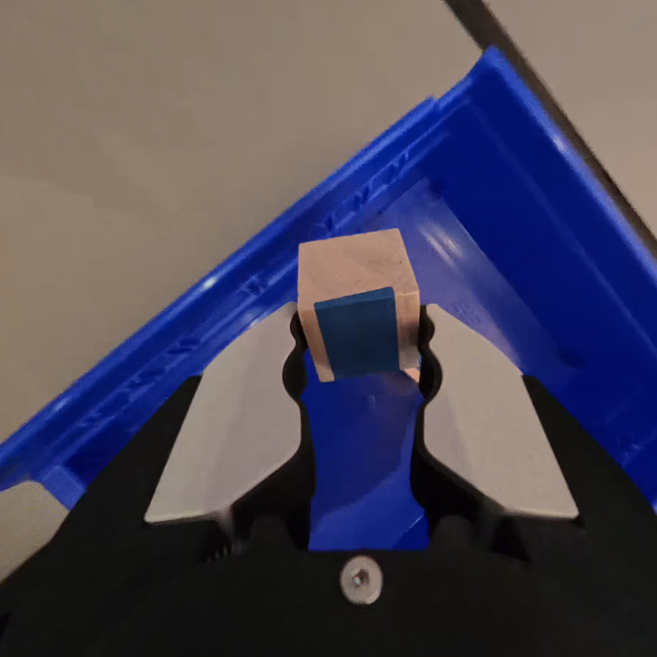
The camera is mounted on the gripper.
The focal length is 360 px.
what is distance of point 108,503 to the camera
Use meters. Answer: It's about 0.069 meters away.
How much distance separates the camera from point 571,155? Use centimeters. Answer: 14.7 centimeters, roughly.
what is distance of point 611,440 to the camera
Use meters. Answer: About 0.192 meters.
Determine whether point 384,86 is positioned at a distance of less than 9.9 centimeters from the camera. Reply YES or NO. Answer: NO.
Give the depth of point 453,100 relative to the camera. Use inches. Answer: About 6.2 inches from the camera.
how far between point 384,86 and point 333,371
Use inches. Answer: Straight line: 8.5 inches.
